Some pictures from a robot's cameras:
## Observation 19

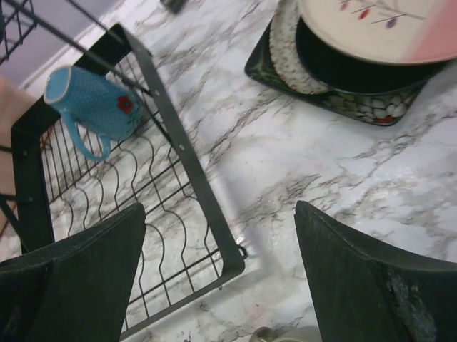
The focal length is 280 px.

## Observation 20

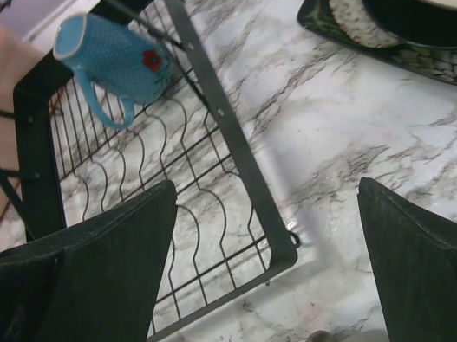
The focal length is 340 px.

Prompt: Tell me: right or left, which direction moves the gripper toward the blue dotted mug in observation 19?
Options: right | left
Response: left

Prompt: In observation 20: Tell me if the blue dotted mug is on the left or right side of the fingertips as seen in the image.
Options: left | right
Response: left

